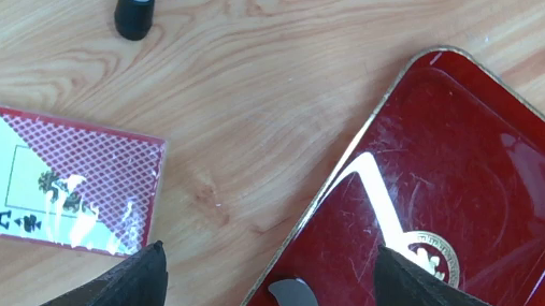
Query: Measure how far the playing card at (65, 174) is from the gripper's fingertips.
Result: about 13.8cm
